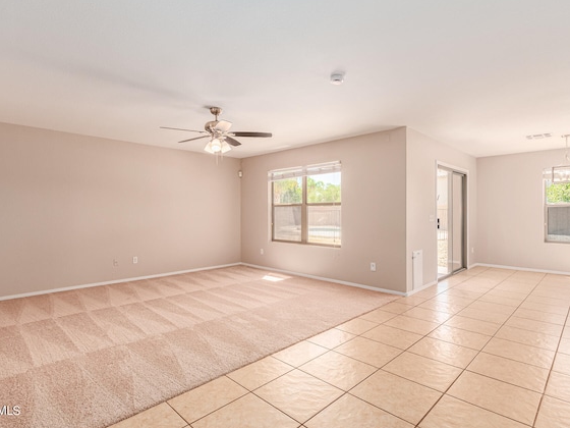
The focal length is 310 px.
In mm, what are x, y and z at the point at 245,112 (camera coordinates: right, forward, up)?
(-486, 3759, 1239)

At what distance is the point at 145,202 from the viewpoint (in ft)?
18.1

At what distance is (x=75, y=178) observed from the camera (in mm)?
4737

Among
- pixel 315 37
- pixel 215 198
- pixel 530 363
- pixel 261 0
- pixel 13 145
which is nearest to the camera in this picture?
pixel 261 0

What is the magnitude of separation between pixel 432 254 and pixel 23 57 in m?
5.62

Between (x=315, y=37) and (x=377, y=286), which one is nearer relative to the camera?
(x=315, y=37)

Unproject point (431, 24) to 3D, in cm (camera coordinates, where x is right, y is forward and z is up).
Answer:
(95, 204, 123)

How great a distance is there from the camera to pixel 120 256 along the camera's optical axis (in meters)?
5.21

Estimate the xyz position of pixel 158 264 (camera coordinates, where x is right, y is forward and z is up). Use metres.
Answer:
(-2.37, 5.67, -0.94)

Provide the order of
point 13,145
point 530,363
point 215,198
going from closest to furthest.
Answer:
point 530,363, point 13,145, point 215,198

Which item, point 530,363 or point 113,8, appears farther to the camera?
point 530,363

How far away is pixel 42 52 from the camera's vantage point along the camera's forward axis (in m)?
2.32

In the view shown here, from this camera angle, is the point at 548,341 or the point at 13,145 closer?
the point at 548,341

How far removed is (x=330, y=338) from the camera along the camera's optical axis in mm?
3042

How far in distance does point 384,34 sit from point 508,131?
3.75 meters

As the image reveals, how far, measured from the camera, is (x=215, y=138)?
3.62m

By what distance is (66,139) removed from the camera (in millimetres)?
4638

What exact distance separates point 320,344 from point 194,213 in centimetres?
414

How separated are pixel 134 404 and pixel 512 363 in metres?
2.88

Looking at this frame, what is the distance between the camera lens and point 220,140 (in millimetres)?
3610

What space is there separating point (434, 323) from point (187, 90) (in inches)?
142

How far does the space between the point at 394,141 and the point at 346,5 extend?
9.88ft

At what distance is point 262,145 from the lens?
5.63 metres
